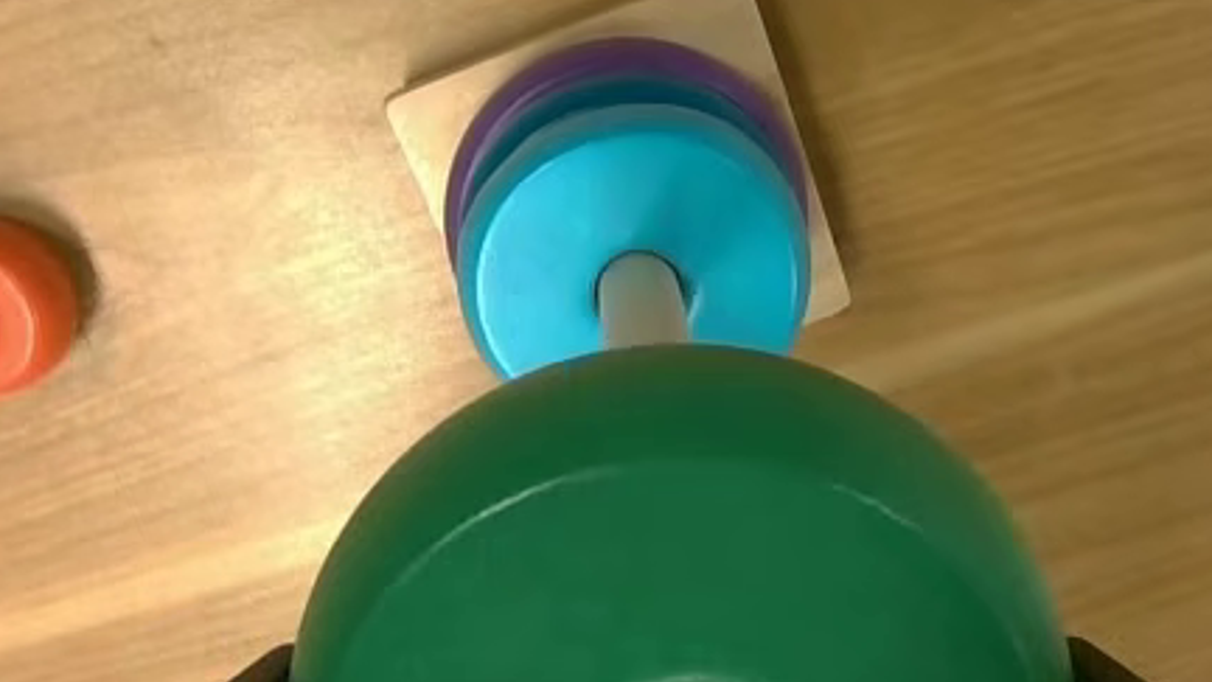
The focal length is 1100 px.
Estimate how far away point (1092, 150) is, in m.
0.272
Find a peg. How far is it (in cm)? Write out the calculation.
Location: (641, 310)
Endpoints: (599, 304), (683, 295)
Apparent size = √((683 − 599)² + (304 − 295)²) = 84 px
Real size ≈ 1.4 cm
Distance = focal length × real size / apparent size = 1100 × 1.4 / 84 = 18.3 cm
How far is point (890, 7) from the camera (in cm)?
25.6
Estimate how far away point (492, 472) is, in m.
0.074
